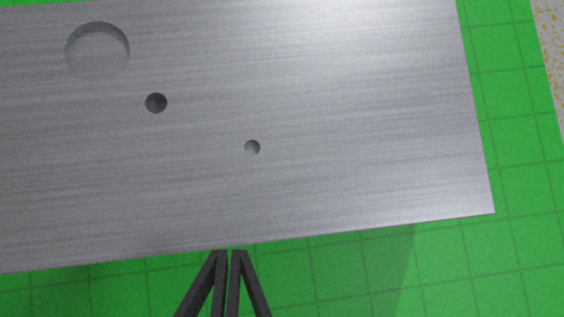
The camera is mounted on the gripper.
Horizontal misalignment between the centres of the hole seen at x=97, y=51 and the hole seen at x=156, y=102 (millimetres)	25
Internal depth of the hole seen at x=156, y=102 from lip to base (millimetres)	9
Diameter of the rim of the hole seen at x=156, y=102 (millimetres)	7
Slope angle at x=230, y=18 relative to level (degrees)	0
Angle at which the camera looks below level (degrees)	79
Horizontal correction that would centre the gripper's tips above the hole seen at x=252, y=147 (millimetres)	34
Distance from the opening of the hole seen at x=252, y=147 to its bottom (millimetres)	3
